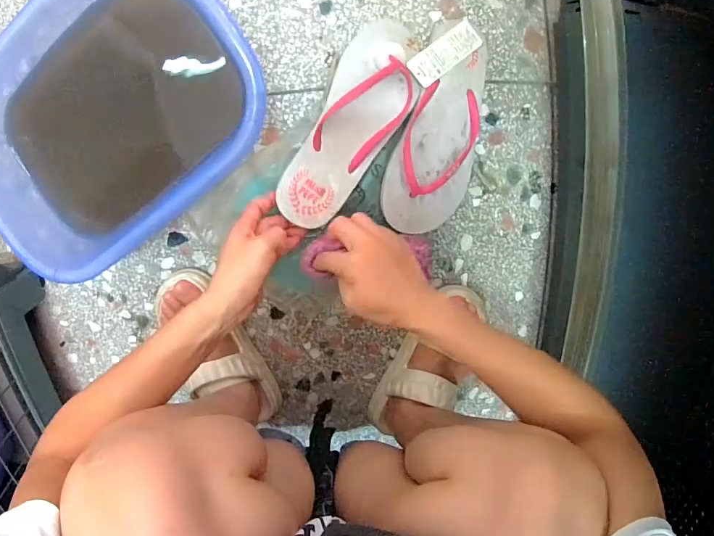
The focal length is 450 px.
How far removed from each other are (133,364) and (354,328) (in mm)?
332

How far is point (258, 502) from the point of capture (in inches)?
9.78

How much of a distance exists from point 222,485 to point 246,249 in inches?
8.91

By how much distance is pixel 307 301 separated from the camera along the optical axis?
584 millimetres

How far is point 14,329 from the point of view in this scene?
459 millimetres

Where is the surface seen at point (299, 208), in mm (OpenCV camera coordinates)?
(-60, -62, 461)

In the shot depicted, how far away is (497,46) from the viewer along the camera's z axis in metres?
0.487

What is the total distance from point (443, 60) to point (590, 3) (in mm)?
183

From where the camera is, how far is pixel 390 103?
464mm

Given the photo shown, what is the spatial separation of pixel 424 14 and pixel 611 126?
0.253 m

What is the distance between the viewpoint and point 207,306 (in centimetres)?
38.0

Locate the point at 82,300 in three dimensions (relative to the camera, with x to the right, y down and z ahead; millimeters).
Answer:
(-398, 55, 561)

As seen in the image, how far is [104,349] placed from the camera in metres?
0.591

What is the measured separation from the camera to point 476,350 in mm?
391

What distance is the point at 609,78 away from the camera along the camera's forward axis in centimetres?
37.4

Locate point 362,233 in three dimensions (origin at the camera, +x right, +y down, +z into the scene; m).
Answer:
(0.005, -0.033, 0.428)
